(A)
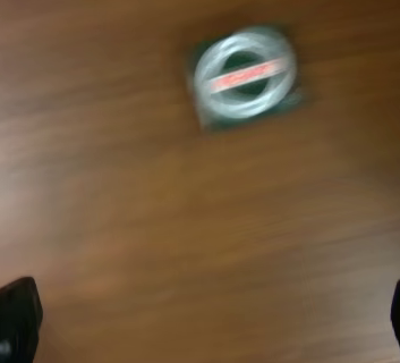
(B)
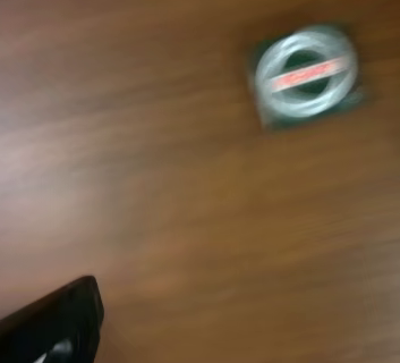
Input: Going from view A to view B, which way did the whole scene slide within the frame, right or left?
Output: right
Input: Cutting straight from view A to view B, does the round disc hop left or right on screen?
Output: right
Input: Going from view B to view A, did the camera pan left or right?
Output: right
